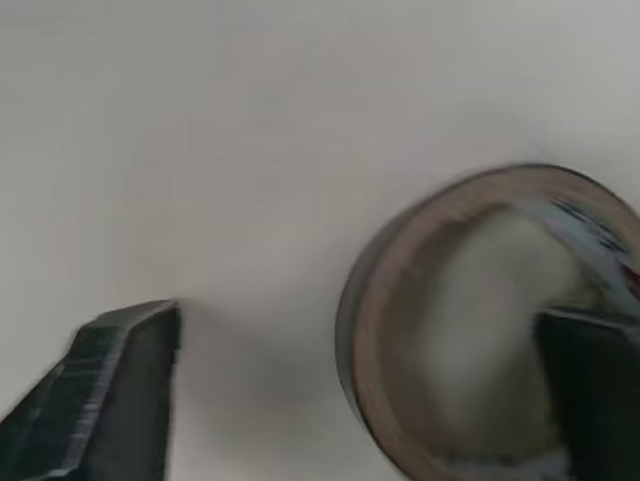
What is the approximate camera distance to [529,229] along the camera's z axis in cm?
11.1

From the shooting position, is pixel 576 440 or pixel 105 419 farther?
pixel 576 440

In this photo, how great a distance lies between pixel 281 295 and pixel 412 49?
4.2cm

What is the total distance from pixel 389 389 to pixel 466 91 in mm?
47

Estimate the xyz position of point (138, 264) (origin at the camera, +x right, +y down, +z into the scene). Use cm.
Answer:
(-2.7, 0.4, 10.3)

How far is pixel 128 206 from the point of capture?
0.103m

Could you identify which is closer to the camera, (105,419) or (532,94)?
(105,419)

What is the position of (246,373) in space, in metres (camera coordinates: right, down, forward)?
(-0.011, 0.020, 0.103)

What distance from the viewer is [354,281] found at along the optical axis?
0.333 ft

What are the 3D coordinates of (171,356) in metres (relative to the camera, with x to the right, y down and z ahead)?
(-0.022, 0.017, 0.101)

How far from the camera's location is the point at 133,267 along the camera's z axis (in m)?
0.103

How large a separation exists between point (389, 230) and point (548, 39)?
0.039 meters

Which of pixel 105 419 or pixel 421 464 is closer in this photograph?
pixel 105 419

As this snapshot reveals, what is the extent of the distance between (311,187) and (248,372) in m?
0.030

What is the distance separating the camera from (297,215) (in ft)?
0.346

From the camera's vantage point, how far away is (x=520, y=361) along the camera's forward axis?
111mm

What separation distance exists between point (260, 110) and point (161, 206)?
2.1 cm

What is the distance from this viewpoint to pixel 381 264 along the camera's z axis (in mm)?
97

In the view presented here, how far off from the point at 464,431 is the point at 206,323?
0.146 feet

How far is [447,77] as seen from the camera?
10.7 cm

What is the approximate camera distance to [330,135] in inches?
4.19
